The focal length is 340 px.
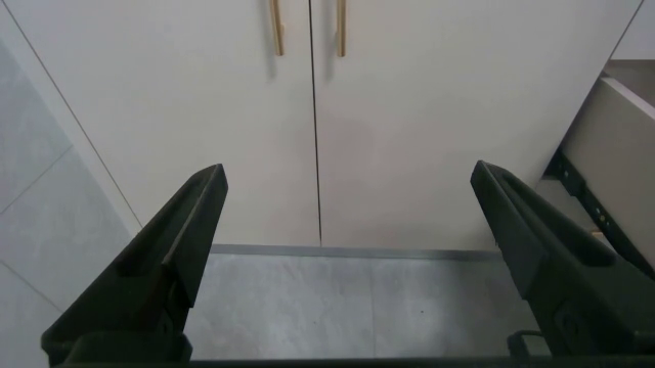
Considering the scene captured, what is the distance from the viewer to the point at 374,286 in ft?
2.612

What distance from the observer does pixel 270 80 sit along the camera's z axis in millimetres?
492

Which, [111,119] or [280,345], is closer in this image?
[111,119]

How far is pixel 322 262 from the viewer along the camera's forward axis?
2.793 ft

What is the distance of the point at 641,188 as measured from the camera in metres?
0.420

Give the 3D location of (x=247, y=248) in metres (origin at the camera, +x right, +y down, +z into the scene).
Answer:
(-0.197, 0.155, 0.859)

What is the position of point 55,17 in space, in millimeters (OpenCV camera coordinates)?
(-357, -228, 444)

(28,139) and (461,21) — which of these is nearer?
(461,21)

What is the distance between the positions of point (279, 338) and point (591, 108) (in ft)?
2.303

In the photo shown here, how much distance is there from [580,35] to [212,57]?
0.498 m

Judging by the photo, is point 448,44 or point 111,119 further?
point 111,119

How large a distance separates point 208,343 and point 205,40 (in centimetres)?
59.5

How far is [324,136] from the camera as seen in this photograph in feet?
1.825

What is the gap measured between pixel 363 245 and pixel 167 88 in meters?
0.495

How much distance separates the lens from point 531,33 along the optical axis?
43.3 cm

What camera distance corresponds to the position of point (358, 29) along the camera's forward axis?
438mm

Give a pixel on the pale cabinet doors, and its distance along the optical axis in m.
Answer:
(409, 123), 0.532 m

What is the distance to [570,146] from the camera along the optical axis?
0.548m
